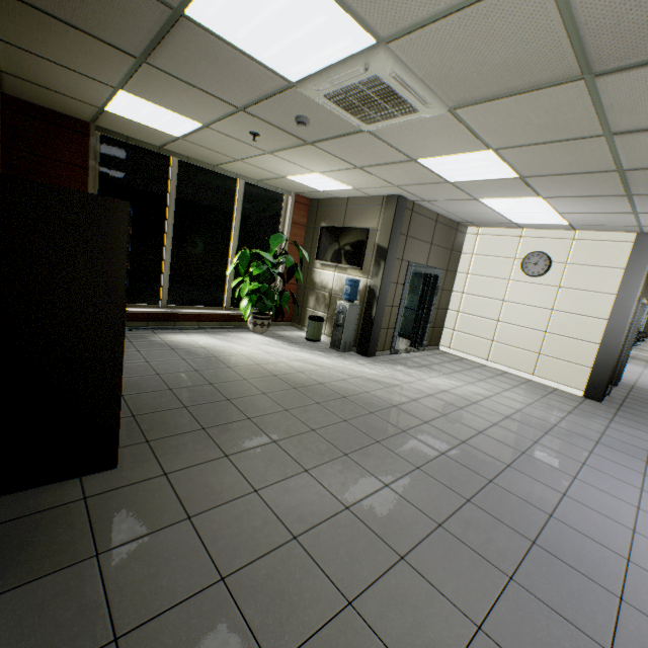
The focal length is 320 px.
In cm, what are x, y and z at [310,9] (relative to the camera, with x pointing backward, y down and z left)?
(-202, -196, 9)

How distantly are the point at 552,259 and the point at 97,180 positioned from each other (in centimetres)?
894

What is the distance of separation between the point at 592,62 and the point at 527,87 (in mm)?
419

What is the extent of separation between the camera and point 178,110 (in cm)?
398

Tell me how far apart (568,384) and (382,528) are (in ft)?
21.4

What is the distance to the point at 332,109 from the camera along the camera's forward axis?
3.17 m

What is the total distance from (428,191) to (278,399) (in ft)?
14.3

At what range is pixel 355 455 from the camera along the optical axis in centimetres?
318

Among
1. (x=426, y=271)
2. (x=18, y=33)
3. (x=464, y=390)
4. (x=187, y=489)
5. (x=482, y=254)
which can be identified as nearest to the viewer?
(x=187, y=489)

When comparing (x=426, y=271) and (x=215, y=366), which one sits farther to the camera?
(x=426, y=271)

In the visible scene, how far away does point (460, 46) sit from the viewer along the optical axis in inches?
83.2

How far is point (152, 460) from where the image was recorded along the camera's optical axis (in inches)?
103

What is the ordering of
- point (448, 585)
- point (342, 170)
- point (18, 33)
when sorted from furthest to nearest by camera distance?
point (342, 170) → point (18, 33) → point (448, 585)

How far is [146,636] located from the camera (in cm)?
147

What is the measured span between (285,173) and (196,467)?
5318mm

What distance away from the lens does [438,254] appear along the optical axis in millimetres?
7746

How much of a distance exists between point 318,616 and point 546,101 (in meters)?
3.81

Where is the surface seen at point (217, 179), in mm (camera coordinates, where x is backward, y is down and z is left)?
(-6723, -2994, 2216)

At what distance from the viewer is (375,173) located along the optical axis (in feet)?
16.9

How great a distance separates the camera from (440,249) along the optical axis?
7.75m

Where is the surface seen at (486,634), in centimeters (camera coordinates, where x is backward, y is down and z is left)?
(-172, 165, -86)

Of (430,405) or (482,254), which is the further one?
(482,254)
